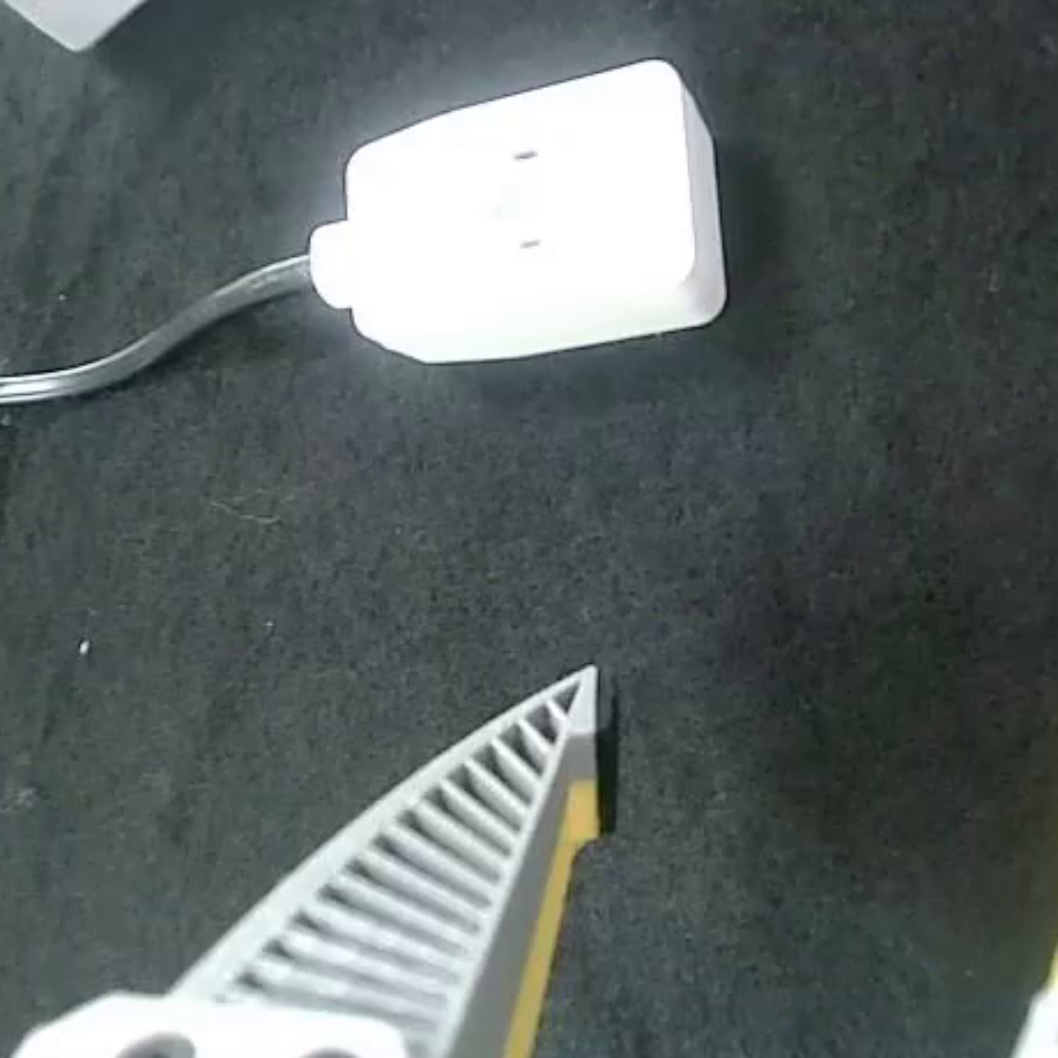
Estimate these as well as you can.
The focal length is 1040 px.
Query: Need the white two-slot outlet socket block near [523, 219]'s length.
Result: Roughly 0.051 m.
Query: Estimate how far from the lens the white two-slot outlet socket block near [523, 219] is.
Result: Roughly 0.117 m.
